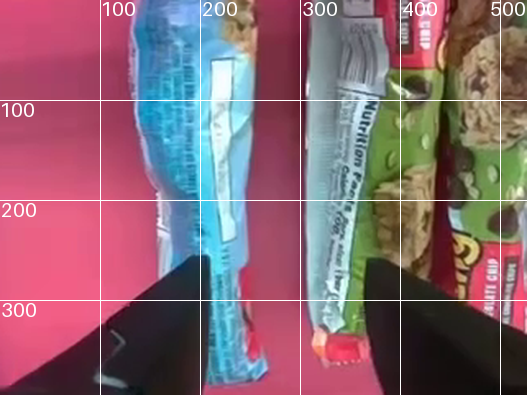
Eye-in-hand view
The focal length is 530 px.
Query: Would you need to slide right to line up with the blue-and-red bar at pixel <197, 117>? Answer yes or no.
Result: no
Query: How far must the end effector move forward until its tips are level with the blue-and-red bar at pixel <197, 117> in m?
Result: ~0.035 m
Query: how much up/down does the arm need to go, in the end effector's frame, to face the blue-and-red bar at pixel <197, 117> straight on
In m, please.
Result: up: 0.026 m
